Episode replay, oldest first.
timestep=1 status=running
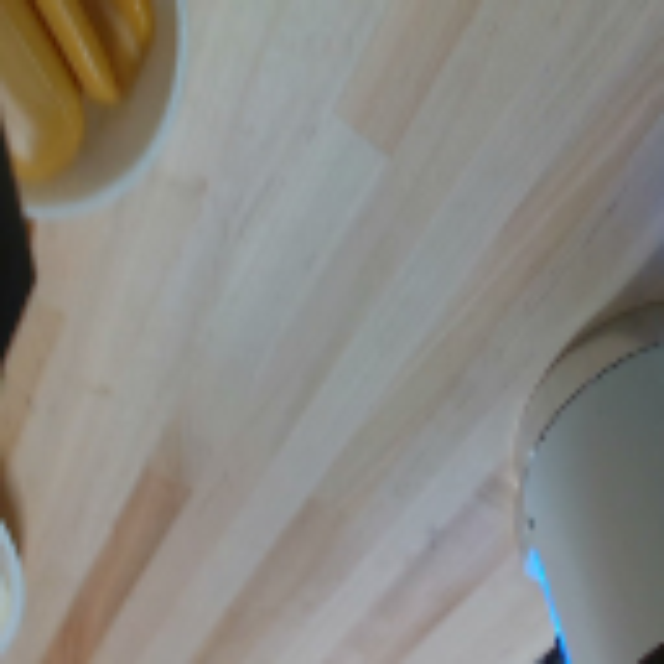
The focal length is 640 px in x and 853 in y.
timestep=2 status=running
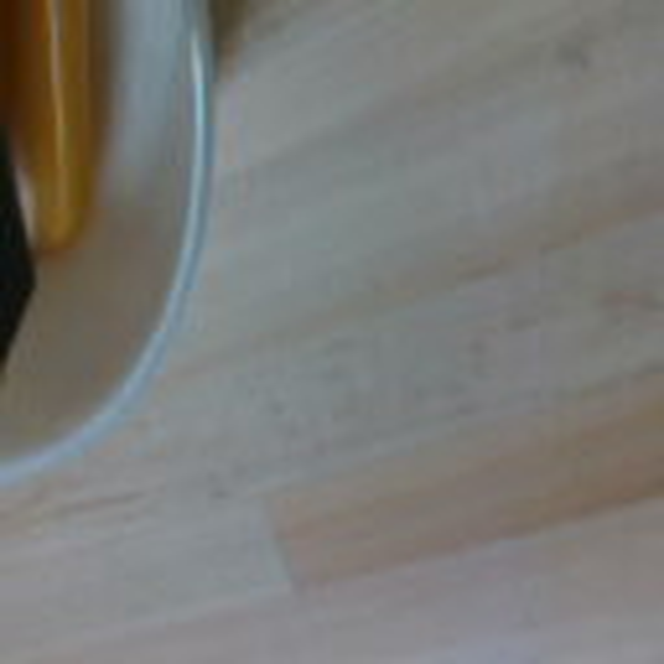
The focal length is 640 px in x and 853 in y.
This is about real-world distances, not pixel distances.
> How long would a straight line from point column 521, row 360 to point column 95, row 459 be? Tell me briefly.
Around 12.1 centimeters.
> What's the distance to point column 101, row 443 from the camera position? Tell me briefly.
It's about 18.3 centimeters away.
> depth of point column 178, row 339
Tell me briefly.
Looks like 16.9 centimeters.
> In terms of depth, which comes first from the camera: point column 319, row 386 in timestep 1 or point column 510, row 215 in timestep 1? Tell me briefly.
Point column 510, row 215 in timestep 1 sits closer.
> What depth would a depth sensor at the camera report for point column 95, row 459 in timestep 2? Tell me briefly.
Around 18.5 centimeters.
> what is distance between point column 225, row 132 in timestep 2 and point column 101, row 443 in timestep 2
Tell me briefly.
Estimated: 8.1 centimeters.
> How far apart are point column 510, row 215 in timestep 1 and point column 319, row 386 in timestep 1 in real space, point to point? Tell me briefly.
Looks like 12.1 centimeters.
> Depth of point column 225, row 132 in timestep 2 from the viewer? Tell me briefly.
The depth is 14.5 centimeters.
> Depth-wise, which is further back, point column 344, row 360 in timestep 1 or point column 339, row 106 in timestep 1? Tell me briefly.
That's point column 344, row 360 in timestep 1.
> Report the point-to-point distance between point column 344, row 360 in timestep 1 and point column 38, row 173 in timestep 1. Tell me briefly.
16.6 centimeters or so.
